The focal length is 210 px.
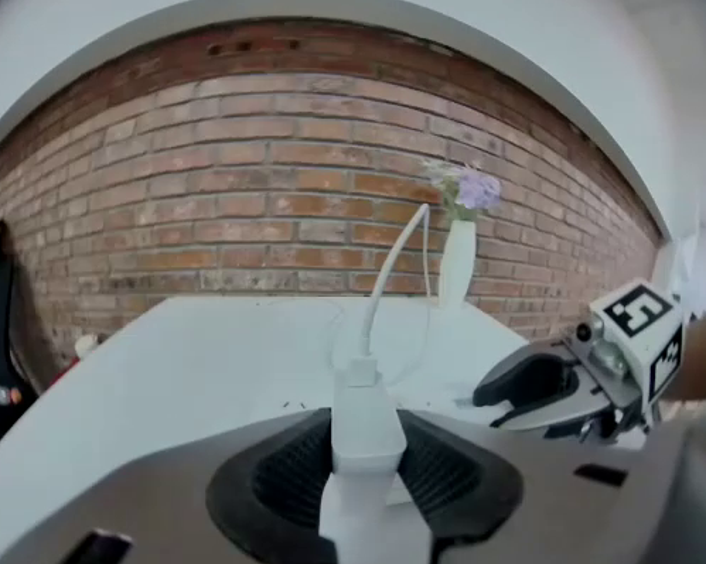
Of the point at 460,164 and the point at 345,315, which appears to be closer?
the point at 345,315

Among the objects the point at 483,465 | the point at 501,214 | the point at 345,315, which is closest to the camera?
the point at 483,465

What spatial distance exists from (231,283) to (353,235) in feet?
1.046

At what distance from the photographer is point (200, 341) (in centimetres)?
30.1

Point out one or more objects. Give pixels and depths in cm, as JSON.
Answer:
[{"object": "charger", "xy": [367, 424], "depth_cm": 8.4}]

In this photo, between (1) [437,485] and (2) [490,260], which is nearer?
(1) [437,485]

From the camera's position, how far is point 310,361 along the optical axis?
11.04 inches

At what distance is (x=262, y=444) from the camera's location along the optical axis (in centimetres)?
5.9

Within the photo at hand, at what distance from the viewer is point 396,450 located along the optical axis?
0.071 meters

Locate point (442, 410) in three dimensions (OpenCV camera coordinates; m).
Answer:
(0.083, 0.119, 0.168)

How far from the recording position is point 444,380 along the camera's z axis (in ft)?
0.814

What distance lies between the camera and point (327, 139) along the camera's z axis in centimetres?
44.1

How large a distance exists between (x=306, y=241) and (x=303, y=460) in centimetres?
46.7

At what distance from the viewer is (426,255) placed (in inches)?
21.55

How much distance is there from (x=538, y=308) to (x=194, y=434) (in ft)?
3.406

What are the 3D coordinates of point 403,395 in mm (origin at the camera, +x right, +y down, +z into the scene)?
(59, 132, 225)

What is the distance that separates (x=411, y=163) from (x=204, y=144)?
0.483 metres

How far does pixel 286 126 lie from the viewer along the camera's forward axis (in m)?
0.420
